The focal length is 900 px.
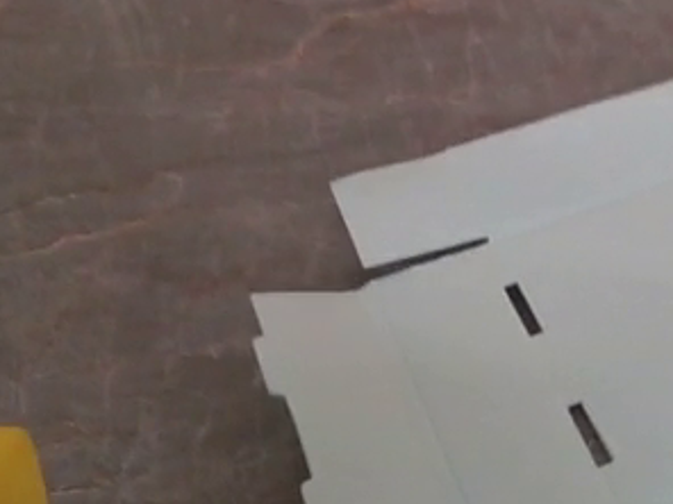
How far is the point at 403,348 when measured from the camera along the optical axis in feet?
0.945

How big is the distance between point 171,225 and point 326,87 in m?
0.089

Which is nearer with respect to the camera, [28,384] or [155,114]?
[28,384]

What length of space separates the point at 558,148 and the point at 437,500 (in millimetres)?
134

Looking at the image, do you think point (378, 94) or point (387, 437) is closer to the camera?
point (387, 437)

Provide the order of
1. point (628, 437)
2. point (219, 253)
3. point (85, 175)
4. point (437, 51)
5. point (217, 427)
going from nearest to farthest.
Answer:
1. point (628, 437)
2. point (217, 427)
3. point (219, 253)
4. point (85, 175)
5. point (437, 51)

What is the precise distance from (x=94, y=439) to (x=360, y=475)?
0.087 meters

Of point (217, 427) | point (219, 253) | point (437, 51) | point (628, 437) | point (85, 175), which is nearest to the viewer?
point (628, 437)

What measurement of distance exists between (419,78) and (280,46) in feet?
0.217

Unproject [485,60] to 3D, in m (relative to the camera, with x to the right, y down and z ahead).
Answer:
(0.064, -0.083, 0.377)

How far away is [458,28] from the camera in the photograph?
392mm

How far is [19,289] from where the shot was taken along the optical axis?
1.077ft

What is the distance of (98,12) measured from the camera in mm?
426

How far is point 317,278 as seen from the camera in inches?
12.45

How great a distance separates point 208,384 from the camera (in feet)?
0.969

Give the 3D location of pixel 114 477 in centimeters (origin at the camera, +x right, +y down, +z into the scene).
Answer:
(-6.3, 6.4, 28.1)

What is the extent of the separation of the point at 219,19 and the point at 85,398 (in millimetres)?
192

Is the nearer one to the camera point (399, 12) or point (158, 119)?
point (158, 119)

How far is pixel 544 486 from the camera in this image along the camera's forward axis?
10.24 inches

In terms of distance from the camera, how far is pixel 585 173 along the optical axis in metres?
0.322

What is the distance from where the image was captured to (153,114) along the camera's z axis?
0.377 m

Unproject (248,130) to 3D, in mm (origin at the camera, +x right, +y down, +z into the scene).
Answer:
(-34, -49, 365)
